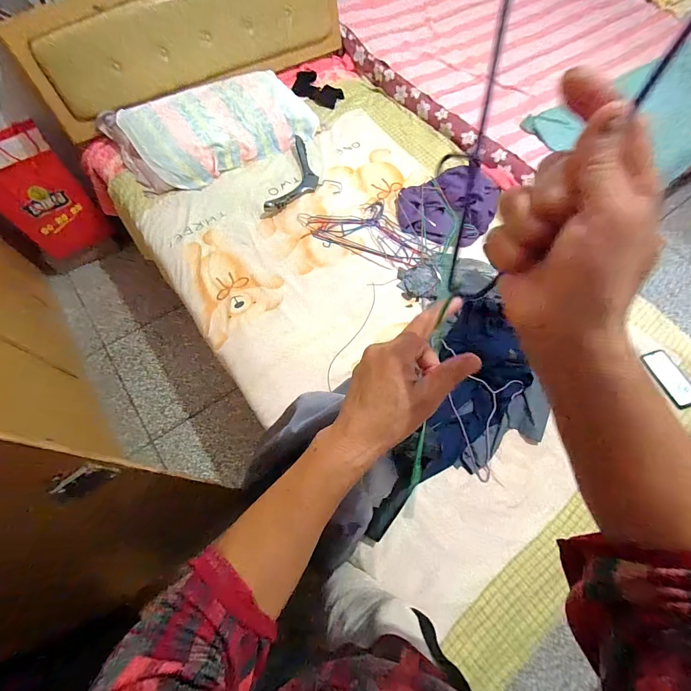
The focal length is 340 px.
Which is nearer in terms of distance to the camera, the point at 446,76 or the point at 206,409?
the point at 206,409

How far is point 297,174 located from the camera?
124.6 cm

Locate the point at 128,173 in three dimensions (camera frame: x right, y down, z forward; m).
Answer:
(-0.751, -0.595, 1.181)

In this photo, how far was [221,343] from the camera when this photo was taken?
0.982 meters

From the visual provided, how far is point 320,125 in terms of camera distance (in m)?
1.345

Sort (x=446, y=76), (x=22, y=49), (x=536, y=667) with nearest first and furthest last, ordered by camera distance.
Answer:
(x=536, y=667)
(x=22, y=49)
(x=446, y=76)

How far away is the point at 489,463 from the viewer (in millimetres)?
857

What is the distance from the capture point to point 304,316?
3.327 ft

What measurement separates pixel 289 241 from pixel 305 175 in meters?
0.312

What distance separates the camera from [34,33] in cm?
105.7

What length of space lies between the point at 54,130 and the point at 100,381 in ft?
3.166

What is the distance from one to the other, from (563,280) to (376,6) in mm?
2196

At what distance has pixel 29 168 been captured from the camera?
1217mm

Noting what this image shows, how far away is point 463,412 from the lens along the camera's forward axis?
0.887 metres

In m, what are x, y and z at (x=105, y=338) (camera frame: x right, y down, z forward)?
(-1.040, -0.028, 1.479)

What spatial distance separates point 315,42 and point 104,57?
2.780ft

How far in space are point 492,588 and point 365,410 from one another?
72.8 cm

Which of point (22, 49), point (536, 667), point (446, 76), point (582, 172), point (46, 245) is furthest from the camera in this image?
point (446, 76)

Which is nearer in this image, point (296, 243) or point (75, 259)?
point (296, 243)

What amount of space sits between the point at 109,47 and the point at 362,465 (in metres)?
1.597

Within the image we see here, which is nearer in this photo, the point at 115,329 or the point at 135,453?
the point at 135,453

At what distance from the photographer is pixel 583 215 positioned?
164mm

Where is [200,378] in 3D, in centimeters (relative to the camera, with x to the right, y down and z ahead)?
(-60.1, 13.8, 141.5)
